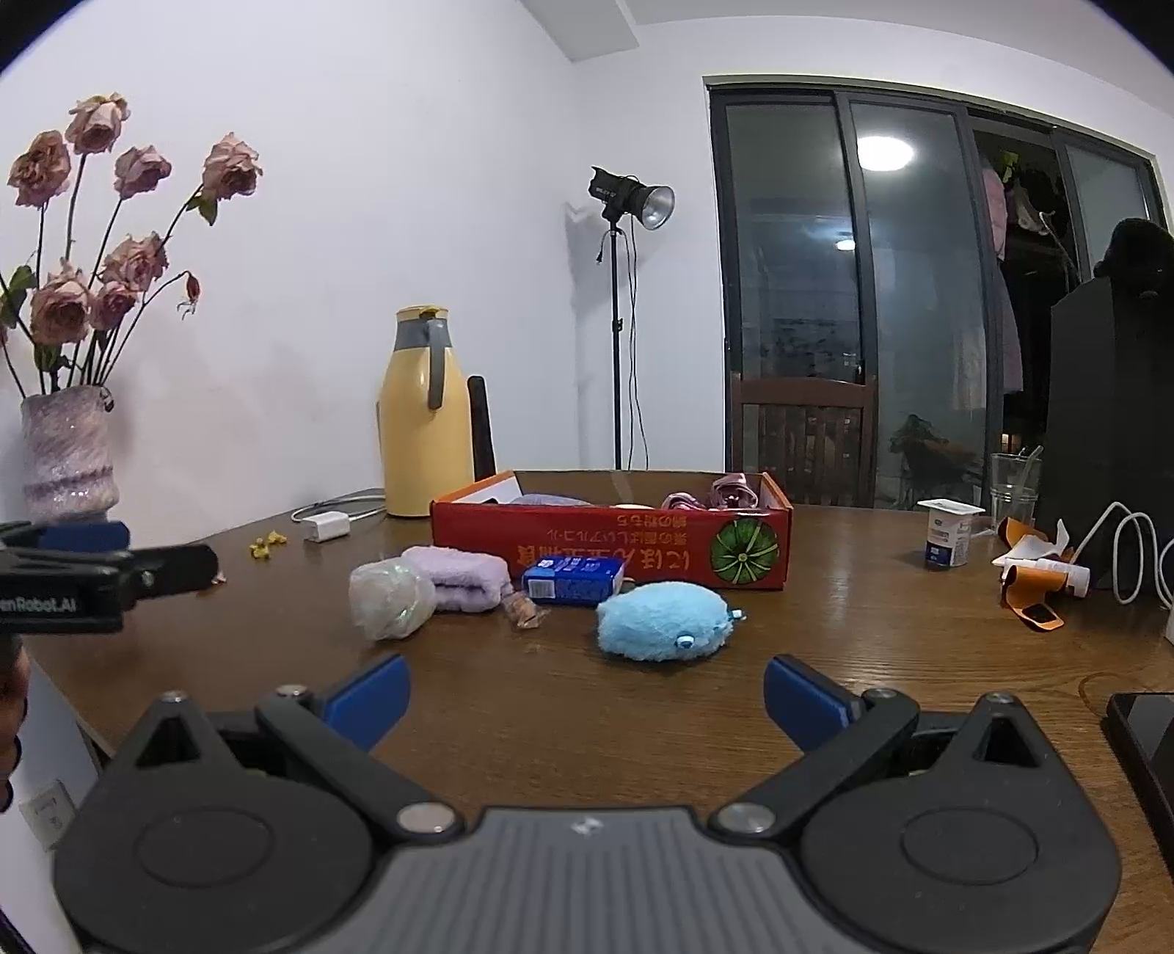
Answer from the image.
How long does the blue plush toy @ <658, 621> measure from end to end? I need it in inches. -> Around 3.7 inches, longest side.
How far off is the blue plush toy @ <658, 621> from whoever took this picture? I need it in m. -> It's about 0.330 metres away.
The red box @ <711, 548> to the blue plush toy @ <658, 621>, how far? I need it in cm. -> It comes to 14.2 centimetres.
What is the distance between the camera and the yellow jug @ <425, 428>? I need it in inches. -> It's roughly 29.0 inches from the lens.
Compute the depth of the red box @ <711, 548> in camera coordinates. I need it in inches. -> Estimated at 17.8 inches.
